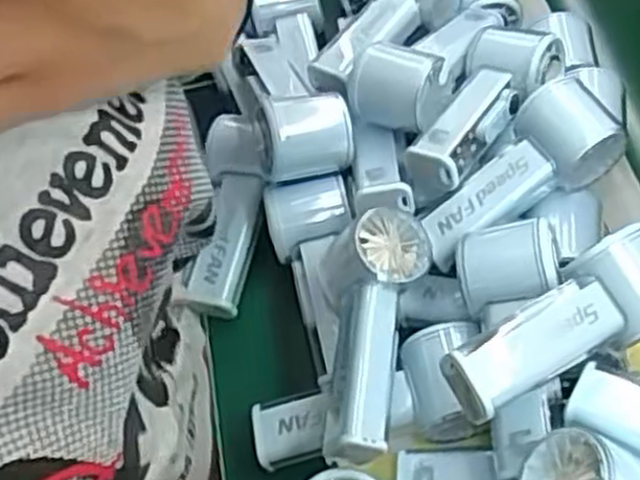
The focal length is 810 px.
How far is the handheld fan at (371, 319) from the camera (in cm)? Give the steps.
Endpoints: (391, 207), (329, 462)
Physical size ~ 16.2 cm
Size in the image = sqrt((391 - 329)**2 + (462 - 207)**2) = 262 px
Distance = focal length * physical size / size in the image = 810 * 16.2 / 262 = 50.1 cm
